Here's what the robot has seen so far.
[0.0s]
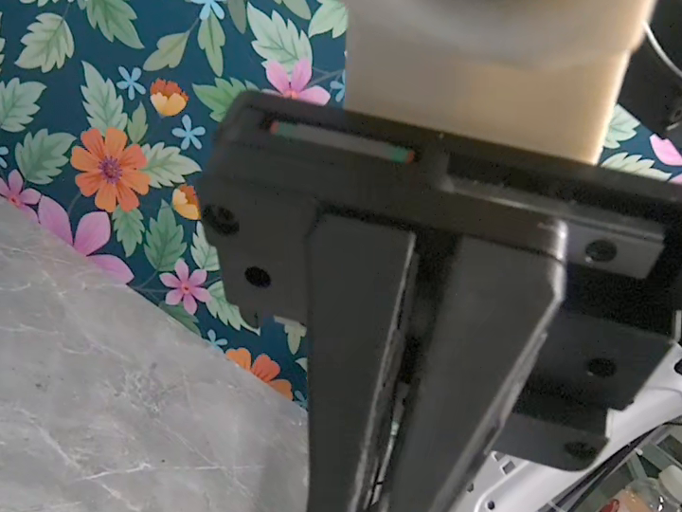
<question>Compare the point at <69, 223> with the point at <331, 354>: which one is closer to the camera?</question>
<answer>The point at <331, 354></answer>
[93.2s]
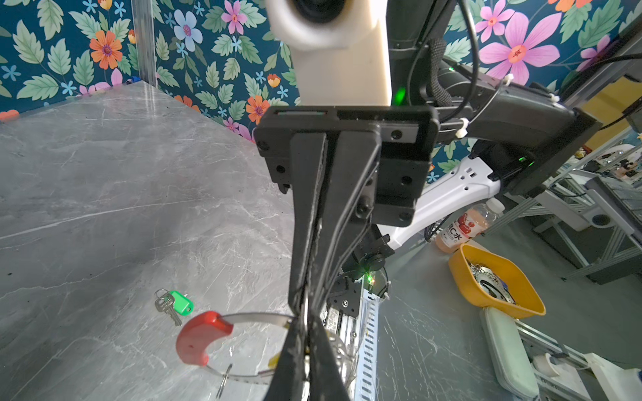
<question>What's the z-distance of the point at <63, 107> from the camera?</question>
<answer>0.512 m</answer>
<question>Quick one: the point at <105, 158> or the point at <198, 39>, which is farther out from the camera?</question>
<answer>The point at <198, 39></answer>
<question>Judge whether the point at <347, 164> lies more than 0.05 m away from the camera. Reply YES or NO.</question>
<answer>YES</answer>
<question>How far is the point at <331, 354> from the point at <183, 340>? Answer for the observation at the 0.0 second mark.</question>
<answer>0.597 m</answer>
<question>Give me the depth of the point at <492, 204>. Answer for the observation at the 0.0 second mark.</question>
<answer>0.121 m</answer>
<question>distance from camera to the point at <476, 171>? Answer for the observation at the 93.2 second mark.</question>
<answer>0.358 m</answer>
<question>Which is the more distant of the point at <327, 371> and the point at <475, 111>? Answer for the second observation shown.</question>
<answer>The point at <475, 111></answer>
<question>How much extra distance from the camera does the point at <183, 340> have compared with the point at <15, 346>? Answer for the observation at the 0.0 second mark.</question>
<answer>0.149 m</answer>
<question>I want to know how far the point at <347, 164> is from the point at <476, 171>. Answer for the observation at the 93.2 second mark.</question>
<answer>0.357 m</answer>
